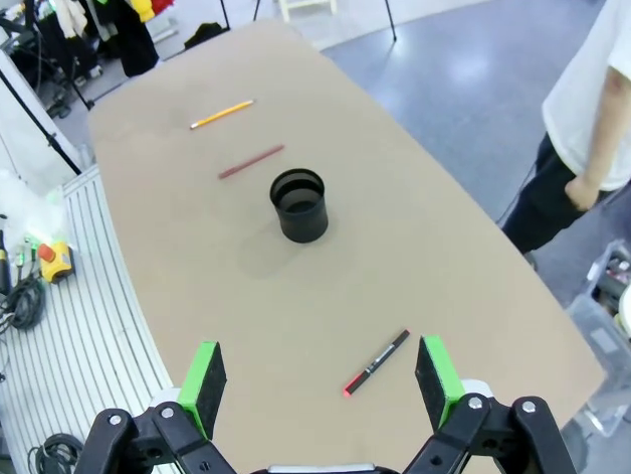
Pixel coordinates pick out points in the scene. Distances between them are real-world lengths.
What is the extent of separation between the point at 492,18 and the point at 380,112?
2721 millimetres

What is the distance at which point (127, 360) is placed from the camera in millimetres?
672

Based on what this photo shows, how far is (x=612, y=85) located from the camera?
0.48 m

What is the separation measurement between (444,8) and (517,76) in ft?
3.19

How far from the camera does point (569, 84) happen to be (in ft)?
2.17

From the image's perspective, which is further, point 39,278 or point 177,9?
point 177,9

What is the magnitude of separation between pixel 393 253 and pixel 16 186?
86.3 cm

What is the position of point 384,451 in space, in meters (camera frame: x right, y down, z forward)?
(0.098, 0.303, 0.451)

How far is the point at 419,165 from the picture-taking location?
65.8 cm

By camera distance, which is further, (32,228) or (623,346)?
(623,346)

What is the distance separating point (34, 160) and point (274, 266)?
1759 millimetres

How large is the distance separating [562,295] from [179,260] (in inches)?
63.85

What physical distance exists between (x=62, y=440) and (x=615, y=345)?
6.419ft

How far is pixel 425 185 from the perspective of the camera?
0.64m

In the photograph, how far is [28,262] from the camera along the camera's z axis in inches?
29.18

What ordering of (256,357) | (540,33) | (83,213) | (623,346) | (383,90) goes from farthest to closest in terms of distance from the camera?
(540,33), (383,90), (623,346), (83,213), (256,357)

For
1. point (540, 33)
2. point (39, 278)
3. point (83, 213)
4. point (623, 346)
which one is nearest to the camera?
point (39, 278)

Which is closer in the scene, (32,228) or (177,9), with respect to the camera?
(32,228)

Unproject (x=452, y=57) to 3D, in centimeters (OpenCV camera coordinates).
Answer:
(94.9, -124.6, 221.0)

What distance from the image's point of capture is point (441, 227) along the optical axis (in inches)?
23.59

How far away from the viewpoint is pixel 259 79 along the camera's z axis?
2.653ft

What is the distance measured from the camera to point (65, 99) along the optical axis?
2.40m

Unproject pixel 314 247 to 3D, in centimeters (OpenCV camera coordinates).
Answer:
(-0.1, 1.7, 60.3)
